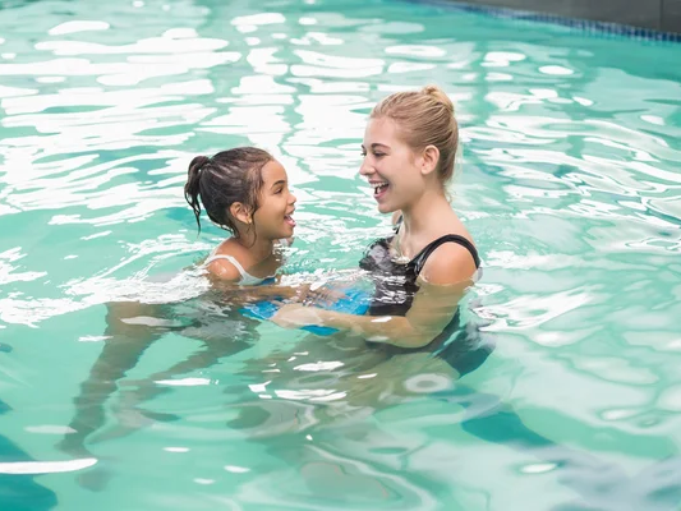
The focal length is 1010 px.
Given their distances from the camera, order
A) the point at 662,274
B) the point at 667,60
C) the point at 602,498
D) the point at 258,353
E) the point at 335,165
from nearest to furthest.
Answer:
the point at 602,498 < the point at 258,353 < the point at 662,274 < the point at 335,165 < the point at 667,60

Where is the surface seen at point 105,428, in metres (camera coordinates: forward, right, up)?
(3.30, -0.77, -0.57)

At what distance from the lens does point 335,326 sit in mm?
3602

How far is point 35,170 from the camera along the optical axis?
19.6 feet

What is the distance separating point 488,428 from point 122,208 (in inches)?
110

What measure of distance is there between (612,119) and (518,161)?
110 centimetres

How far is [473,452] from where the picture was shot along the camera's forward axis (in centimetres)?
316

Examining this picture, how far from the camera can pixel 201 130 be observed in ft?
22.3

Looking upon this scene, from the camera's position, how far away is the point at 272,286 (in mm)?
3954

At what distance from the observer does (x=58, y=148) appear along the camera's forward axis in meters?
6.37

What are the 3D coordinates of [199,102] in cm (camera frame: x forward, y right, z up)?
(750, -105, 114)

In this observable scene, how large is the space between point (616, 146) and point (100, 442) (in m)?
4.06

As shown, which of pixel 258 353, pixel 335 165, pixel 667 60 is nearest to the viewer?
pixel 258 353

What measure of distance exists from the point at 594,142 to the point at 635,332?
2.59 m

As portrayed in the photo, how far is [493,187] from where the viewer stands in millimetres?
5654

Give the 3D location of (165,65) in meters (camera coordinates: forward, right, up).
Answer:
(8.66, -1.51, 1.63)

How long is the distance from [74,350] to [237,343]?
65cm

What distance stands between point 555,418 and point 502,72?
526 centimetres

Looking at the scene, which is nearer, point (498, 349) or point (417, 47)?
point (498, 349)

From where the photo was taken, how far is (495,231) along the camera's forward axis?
16.2ft

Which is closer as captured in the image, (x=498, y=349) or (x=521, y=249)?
(x=498, y=349)

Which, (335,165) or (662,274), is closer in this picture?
(662,274)

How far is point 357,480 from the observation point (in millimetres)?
2983
